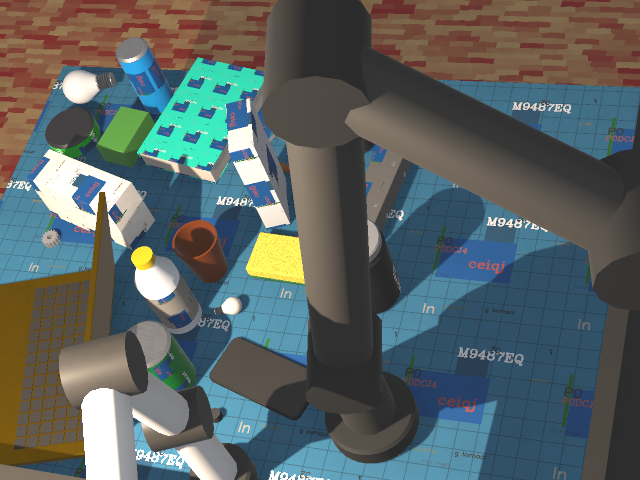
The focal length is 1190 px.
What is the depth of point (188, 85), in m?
1.932
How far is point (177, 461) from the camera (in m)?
1.594
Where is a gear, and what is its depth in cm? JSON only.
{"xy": [51, 238], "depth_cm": 185.1}
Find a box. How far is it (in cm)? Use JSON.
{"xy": [257, 163], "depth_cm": 164.4}
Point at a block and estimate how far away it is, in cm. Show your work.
Location: (125, 136)
Edges: (112, 162), (137, 110)
Size in pixels = sqrt((137 - 112)^2 + (162 - 110)^2) = 58 px
True size ≈ 9.3 cm
Depth = focal length * true size / size in pixels = 1190 * 9.3 / 58 = 190.8 cm
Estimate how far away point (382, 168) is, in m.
1.736
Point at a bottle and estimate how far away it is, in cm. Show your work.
Location: (165, 291)
Edges: (146, 300), (182, 277)
Size in pixels = sqrt((182 - 146)^2 + (300 - 277)^2) = 43 px
True size ≈ 5.8 cm
Depth = focal length * true size / size in pixels = 1190 * 5.8 / 43 = 160.5 cm
